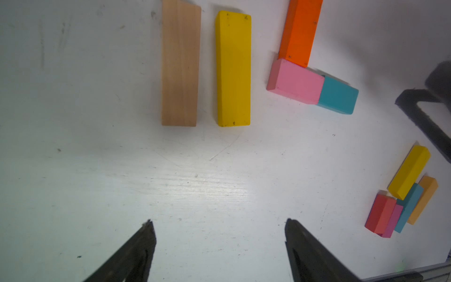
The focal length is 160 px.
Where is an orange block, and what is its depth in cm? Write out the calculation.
Location: (304, 10)
Opposite edges: (284, 27), (314, 34)
Apparent size = sqrt((314 - 284)^2 + (34 - 27)^2) = 31 px
True size ≈ 3.0 cm
Depth = focal length * true size / apparent size = 160 * 3.0 / 31 = 15.5 cm
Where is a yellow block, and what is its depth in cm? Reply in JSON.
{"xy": [234, 24], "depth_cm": 13.3}
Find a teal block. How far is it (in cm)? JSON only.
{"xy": [339, 95], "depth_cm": 17.6}
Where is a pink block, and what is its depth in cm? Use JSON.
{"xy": [293, 82], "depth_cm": 15.6}
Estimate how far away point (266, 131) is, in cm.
17.3
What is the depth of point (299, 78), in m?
0.156
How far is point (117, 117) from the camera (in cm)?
12.8
